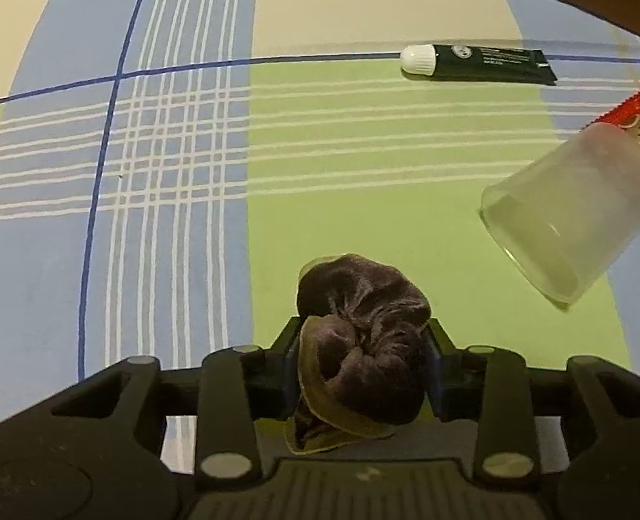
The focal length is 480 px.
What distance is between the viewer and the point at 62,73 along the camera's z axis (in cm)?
22.7

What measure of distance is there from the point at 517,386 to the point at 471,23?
21.8 cm

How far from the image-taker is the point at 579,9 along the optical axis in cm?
23.5

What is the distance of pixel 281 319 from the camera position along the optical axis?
0.592 feet

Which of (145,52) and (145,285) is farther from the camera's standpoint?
(145,52)

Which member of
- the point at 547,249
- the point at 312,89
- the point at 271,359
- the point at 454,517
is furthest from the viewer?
the point at 312,89

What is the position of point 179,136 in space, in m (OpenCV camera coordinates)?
(-0.066, -0.056, 0.211)

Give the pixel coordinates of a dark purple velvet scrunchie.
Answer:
(366, 348)

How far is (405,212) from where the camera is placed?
0.639ft

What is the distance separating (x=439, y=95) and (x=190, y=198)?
12.5 cm

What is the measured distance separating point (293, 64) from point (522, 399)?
0.20 metres

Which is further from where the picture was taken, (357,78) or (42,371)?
(357,78)

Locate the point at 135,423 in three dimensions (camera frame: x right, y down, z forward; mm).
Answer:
(-32, 28, 74)

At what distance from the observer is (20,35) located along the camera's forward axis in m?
0.24

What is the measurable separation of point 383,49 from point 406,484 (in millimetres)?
215

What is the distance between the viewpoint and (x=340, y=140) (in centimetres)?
20.8

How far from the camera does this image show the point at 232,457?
0.221 feet

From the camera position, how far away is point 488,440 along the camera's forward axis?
2.66 inches
